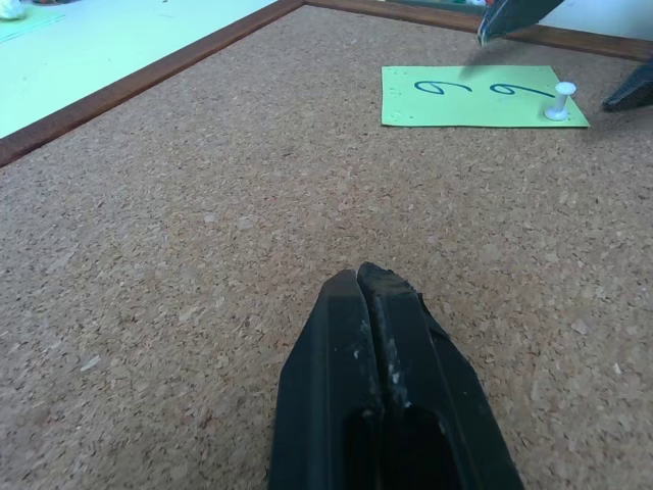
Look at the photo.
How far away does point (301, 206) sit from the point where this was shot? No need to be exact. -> 0.13 m
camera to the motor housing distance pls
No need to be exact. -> I can't find the motor housing in this picture.
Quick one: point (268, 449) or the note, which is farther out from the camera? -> The note
